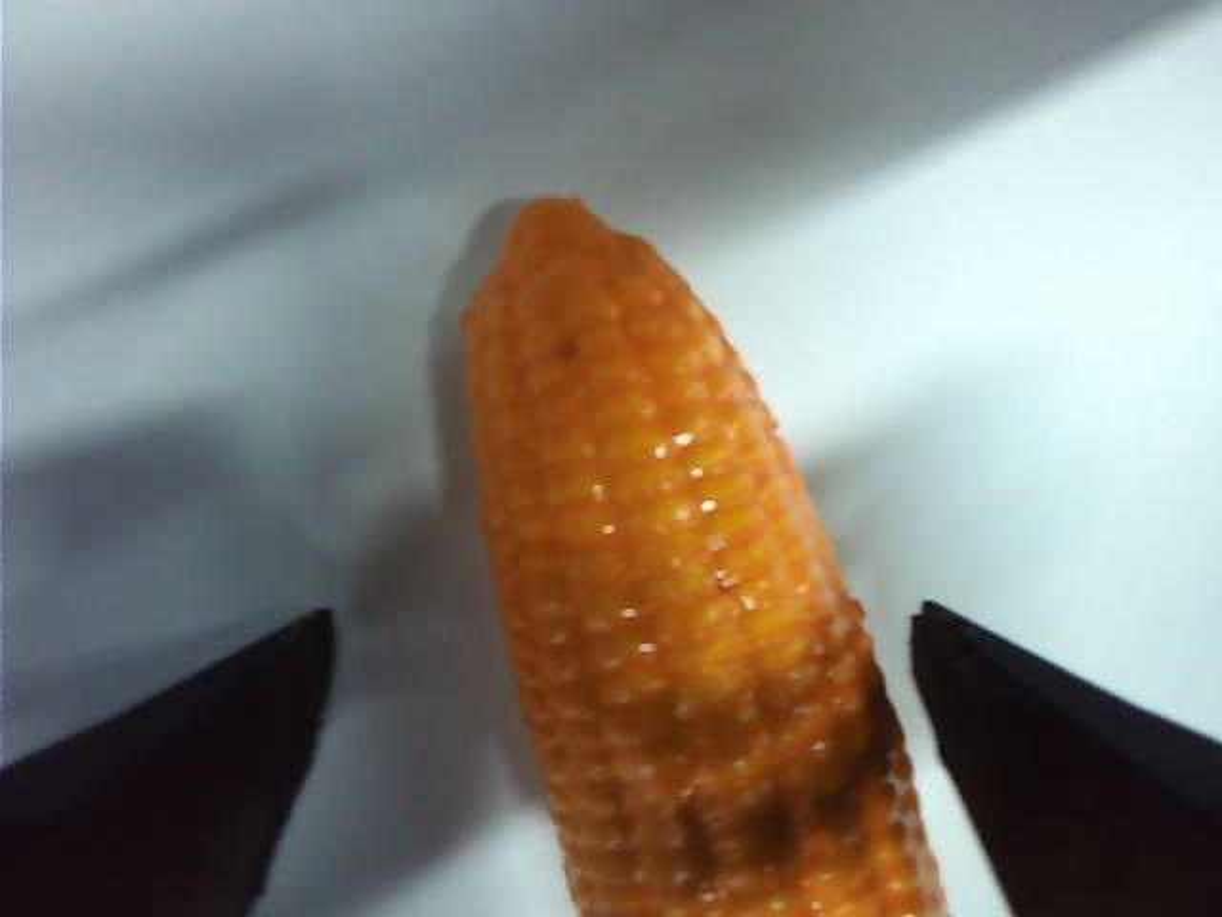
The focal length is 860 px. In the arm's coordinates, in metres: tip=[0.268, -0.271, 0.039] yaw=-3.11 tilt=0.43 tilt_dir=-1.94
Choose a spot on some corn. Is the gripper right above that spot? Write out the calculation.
Corn: at (718, 744)
Spot straight below the gripper: (625, 635)
Error right in the picture ≈ 0.008 m
Error up in the picture ≈ -0.009 m
Picture right, in the arm's axes = (cos(yaw), sin(yaw)) = (cos(-3.11), sin(-3.11)) = (-1.000, -0.032)
Picture up, in the arm's axes = (-sin(yaw), cos(yaw)) = (0.032, -1.000)
Move = error right × picture right + error up × picture up = 0.008 × (-1.000, -0.032) + (-0.009) × (0.032, -1.000) = (-0.008, 0.009) m
New position = tip + move = (0.268, -0.271) + (-0.008, 0.009) = (0.260, -0.262) m
Distance to move = √((-0.008)² + 0.009²) = 0.012 m
Lined up (within 0.02 m)? 0.012 < 0.02, so yes
